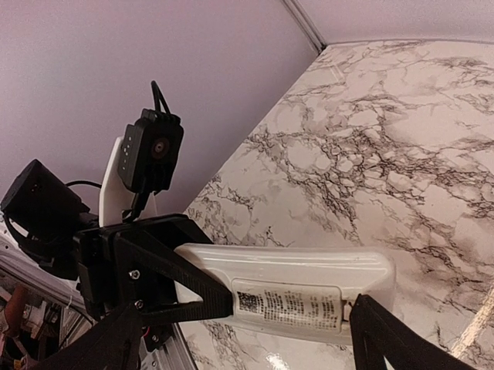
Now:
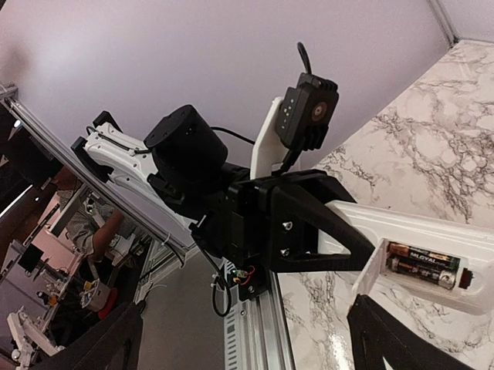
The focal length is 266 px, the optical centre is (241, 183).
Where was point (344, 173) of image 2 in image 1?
[222, 201]
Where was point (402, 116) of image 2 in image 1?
[273, 131]
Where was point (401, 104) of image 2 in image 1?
[271, 120]
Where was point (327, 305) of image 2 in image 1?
[229, 340]
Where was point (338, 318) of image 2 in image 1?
[243, 351]
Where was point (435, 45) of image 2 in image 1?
[301, 55]
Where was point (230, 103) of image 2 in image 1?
[100, 152]
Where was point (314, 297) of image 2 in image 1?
[215, 334]
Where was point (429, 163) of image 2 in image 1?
[304, 174]
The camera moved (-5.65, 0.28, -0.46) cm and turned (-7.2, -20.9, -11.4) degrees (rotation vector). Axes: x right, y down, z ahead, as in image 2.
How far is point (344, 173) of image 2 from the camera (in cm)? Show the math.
In image 1: (222, 201)
Lens distortion: too large to triangulate
Depth by eye ≈ 50.7 cm
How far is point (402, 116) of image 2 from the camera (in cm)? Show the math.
In image 1: (273, 131)
Lens distortion: too large to triangulate
Depth by eye ≈ 47.8 cm
